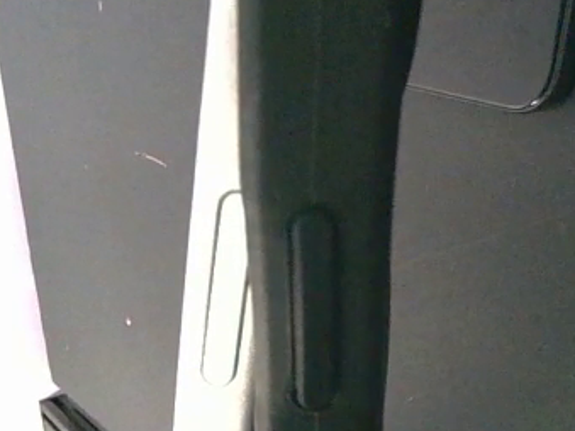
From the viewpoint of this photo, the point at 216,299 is 7 cm away.
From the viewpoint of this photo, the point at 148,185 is 39 cm away.
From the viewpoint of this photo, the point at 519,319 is 18 cm away.
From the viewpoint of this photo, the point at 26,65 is 56 cm away.
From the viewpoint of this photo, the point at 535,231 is 18 cm away.
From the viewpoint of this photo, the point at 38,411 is 73 cm away.
